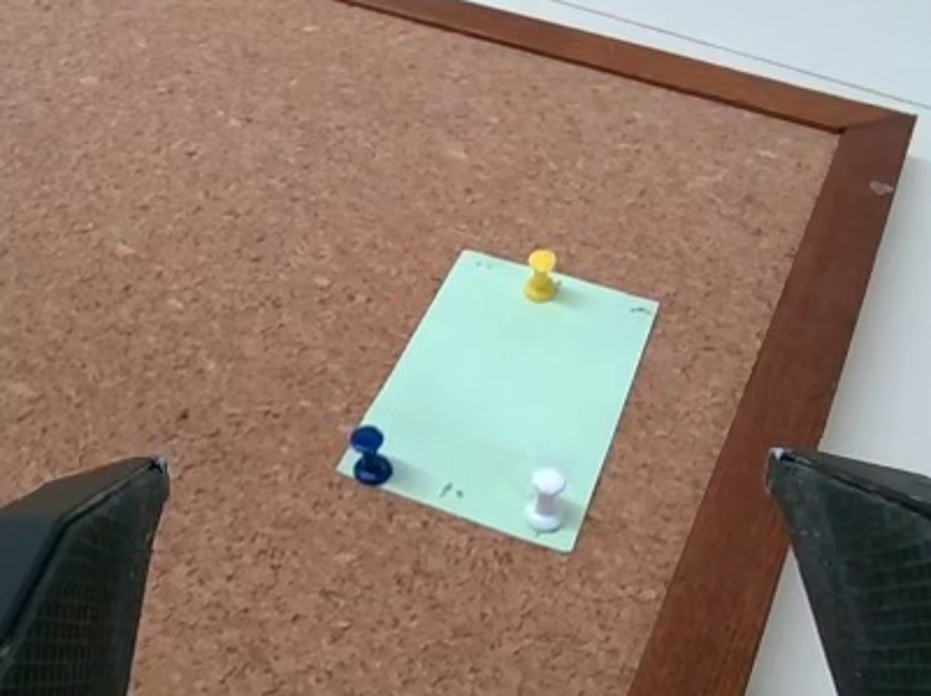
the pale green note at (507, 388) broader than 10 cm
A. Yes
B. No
B. No
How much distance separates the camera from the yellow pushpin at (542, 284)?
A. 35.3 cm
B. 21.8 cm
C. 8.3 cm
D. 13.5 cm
B. 21.8 cm
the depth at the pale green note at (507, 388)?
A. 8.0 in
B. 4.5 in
A. 8.0 in
